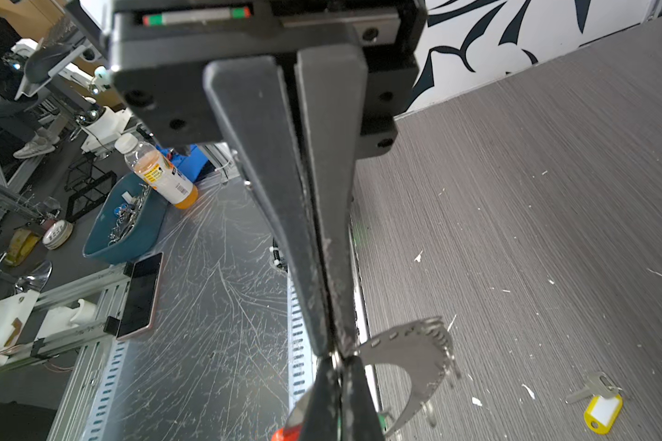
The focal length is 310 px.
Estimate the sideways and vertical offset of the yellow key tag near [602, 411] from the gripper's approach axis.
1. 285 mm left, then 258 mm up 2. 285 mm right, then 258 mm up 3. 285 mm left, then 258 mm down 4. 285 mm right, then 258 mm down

4.

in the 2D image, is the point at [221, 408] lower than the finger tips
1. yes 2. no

1.

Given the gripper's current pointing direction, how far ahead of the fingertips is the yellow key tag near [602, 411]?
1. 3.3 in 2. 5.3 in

2.

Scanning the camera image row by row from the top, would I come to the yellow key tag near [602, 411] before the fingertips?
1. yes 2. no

2.

